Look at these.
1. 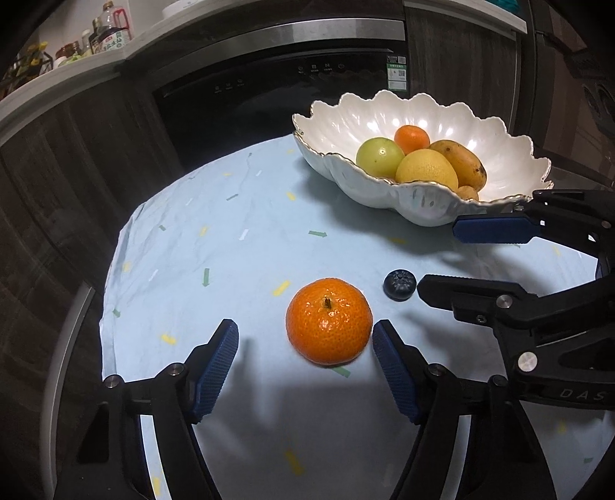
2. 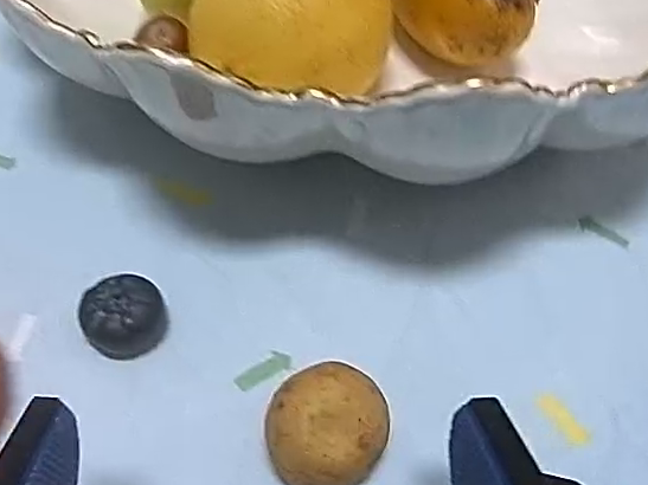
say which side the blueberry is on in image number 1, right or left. Right
